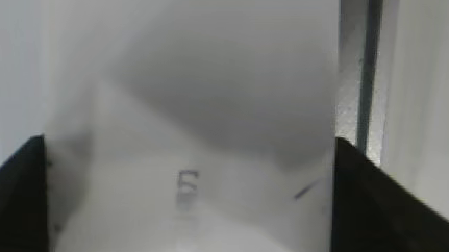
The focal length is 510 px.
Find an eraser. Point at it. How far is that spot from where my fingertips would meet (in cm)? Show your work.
Where the fingertips would meet: pixel (186, 168), depth ≈ 12.1 cm
Eraser: pixel (195, 71), depth ≈ 10.2 cm
Ahead = object depth - fingertip depth = 10.2 - 12.1 = -1.9 cm
Right of the fingertips ≈ 0.2 cm
Down from the fingertips ≈ -2.3 cm
Total distance = √(ahead² + right² + down²) = √((-1.9)² + 0.2² + (-2.3)²) = 3.0 cm
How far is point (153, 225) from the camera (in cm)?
10.8
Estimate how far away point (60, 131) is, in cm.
10.4
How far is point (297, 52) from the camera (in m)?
0.102
